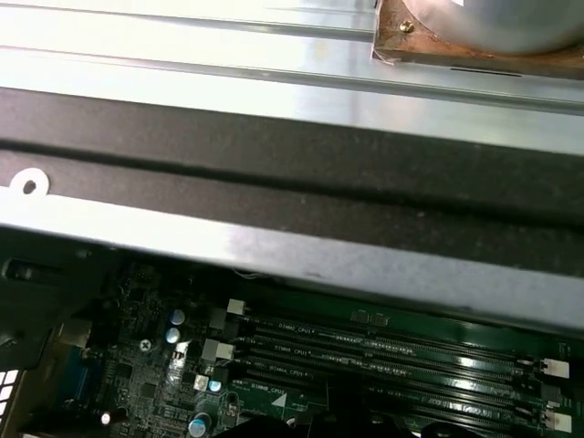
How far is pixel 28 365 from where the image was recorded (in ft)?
0.51

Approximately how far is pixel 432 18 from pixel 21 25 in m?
0.30

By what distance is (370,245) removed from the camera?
4.1cm

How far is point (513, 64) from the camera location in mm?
226

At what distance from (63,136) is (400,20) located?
24.9 cm

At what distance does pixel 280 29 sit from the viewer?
0.26 m

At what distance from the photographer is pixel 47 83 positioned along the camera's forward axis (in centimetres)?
25.8

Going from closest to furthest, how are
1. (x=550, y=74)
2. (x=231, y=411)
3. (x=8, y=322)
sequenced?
(x=8, y=322) < (x=231, y=411) < (x=550, y=74)

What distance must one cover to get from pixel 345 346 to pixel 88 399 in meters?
0.13

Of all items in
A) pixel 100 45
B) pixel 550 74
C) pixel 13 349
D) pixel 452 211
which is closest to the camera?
pixel 452 211

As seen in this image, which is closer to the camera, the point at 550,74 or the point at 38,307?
the point at 38,307

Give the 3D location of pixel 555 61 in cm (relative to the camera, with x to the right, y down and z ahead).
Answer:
(16.2, -9.9, 22.1)

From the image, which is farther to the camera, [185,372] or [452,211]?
[185,372]

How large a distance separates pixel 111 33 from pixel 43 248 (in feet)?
0.71

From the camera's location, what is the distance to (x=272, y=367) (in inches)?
6.95

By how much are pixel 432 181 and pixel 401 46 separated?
0.749ft

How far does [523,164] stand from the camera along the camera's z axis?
4.0 cm

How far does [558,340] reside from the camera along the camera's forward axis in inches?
6.56

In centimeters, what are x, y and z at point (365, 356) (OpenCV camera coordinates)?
(3.5, 6.4, 17.4)

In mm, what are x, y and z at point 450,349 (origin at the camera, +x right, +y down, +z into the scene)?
(75, 60, 171)

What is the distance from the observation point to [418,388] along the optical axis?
168 millimetres

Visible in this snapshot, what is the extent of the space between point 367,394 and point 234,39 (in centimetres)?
24.0

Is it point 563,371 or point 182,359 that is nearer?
point 563,371
